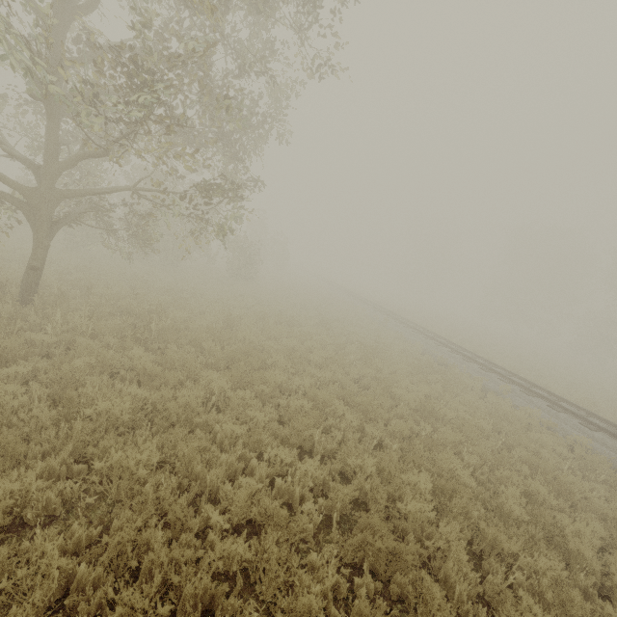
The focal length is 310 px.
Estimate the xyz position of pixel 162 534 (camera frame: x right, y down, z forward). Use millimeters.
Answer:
(-1888, 2923, 3988)

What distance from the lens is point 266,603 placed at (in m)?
3.54

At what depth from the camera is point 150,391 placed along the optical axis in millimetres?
6531

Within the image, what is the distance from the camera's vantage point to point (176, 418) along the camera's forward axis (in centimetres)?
560

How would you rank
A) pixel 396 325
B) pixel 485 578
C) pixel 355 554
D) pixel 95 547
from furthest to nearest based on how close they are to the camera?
pixel 396 325, pixel 485 578, pixel 355 554, pixel 95 547

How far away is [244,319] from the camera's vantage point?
13828 millimetres

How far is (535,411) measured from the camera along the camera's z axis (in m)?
11.3

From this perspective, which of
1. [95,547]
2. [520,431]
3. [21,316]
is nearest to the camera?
[95,547]

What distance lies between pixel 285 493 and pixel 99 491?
8.83ft

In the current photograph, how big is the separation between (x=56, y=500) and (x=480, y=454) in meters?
8.45

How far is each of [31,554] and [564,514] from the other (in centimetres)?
860

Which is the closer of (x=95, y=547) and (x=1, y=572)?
(x=1, y=572)

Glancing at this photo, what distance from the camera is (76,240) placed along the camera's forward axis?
1678 centimetres

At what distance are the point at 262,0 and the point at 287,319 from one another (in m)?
11.5

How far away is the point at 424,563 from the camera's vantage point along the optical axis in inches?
184

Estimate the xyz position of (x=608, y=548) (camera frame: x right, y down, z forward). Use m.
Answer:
(5.83, 4.65, 5.99)

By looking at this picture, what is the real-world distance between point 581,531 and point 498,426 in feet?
15.2

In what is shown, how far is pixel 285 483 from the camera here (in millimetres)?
5059

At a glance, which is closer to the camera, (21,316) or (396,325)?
(21,316)

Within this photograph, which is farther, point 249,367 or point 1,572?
point 249,367
